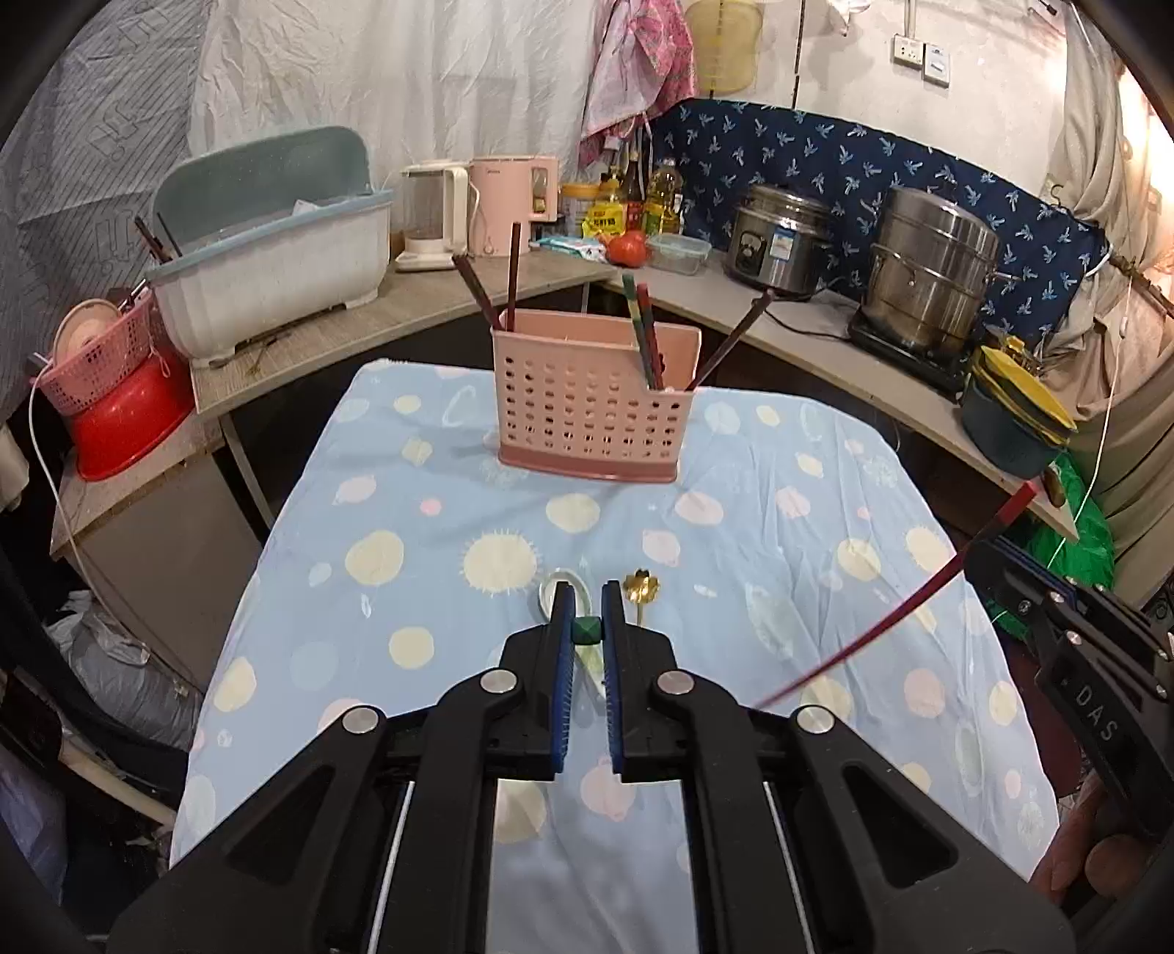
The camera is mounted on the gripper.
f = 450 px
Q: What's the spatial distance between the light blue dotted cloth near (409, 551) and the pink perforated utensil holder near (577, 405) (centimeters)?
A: 19.7 centimeters
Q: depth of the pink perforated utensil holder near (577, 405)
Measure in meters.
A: 0.408 meters
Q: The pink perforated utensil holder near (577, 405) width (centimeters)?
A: 18.2 centimeters
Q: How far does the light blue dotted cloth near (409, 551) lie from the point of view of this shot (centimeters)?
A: 36.0 centimeters
